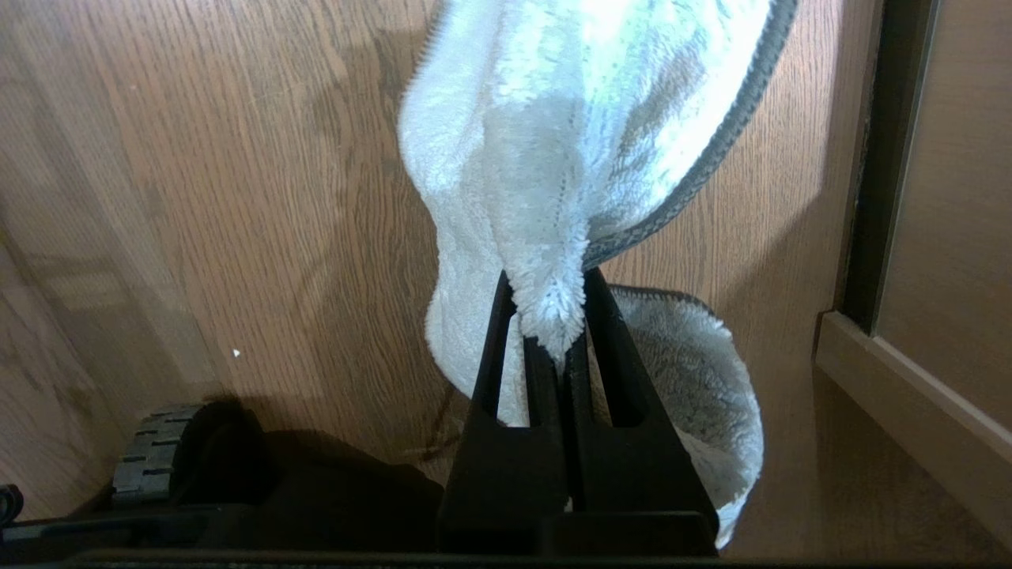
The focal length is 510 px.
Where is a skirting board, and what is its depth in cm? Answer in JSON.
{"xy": [908, 394], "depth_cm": 43.1}
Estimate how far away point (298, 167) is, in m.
0.440
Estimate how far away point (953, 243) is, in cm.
39.6
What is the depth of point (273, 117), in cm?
42.2
